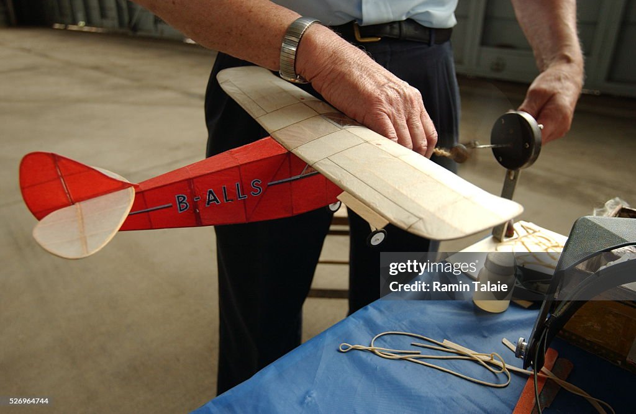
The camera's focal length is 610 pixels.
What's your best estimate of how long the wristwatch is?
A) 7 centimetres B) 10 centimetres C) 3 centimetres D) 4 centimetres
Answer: A)
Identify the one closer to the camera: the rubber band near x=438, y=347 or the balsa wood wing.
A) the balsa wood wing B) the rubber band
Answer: A)
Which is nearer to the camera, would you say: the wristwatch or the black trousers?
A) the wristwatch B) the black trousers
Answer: A)
